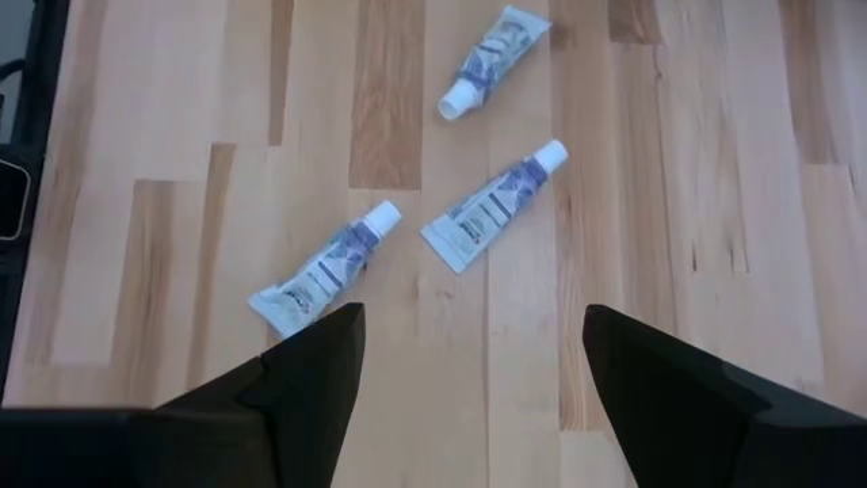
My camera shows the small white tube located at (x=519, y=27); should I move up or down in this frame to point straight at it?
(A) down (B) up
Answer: (B)
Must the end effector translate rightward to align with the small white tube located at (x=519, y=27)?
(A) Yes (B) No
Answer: (A)
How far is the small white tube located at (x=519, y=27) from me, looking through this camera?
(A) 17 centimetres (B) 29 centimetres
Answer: (B)
